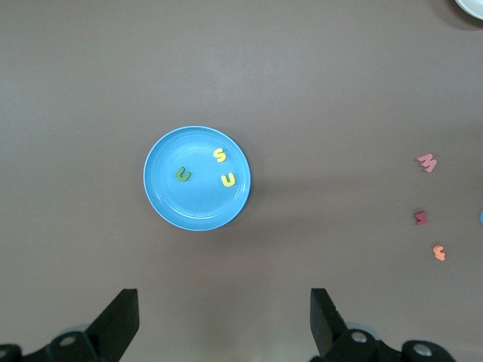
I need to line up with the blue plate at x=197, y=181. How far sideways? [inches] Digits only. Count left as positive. 3.1
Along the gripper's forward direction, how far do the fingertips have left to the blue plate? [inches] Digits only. 15.6
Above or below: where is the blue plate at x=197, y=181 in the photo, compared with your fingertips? above
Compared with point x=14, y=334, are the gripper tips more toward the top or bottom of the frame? top
